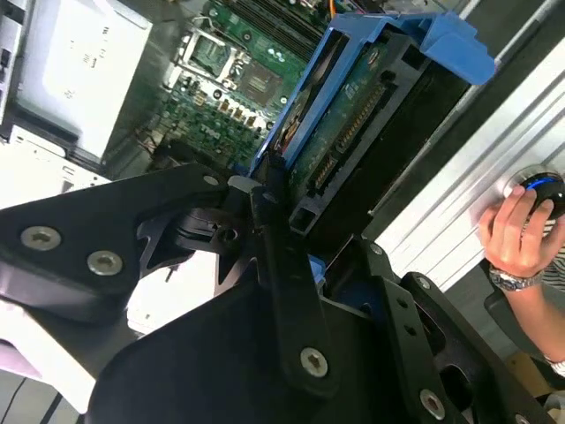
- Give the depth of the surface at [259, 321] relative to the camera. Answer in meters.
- Around 0.074 m.
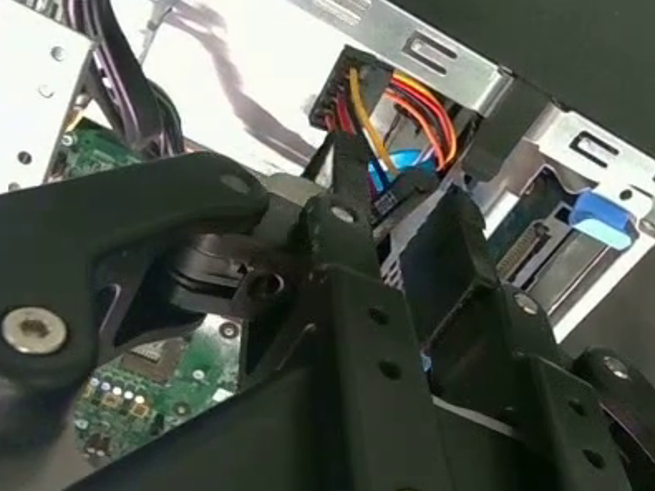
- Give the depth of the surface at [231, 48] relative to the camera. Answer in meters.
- Around 0.314 m.
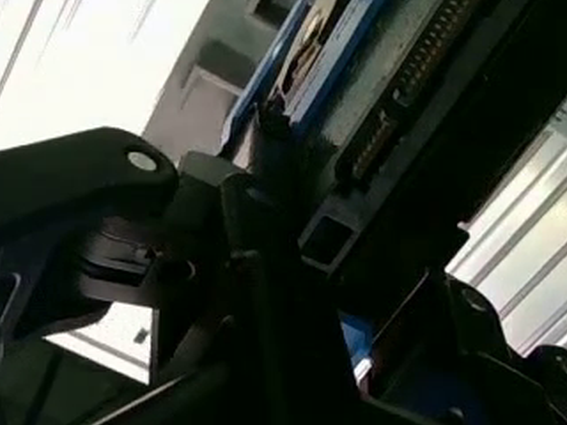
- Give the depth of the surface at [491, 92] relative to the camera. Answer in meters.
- Around 0.109 m.
